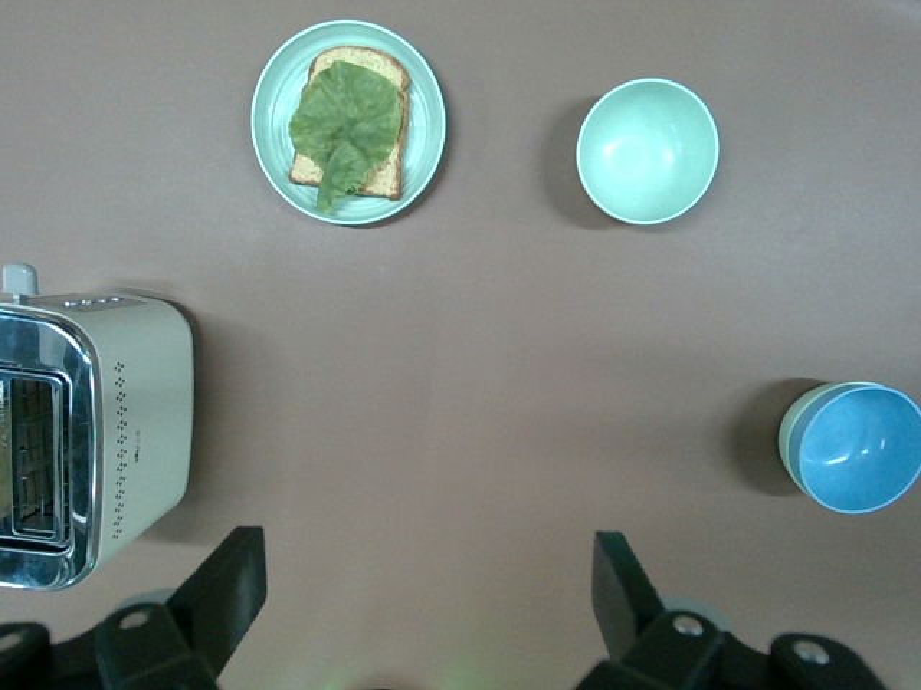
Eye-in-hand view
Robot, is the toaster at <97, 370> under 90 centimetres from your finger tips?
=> yes
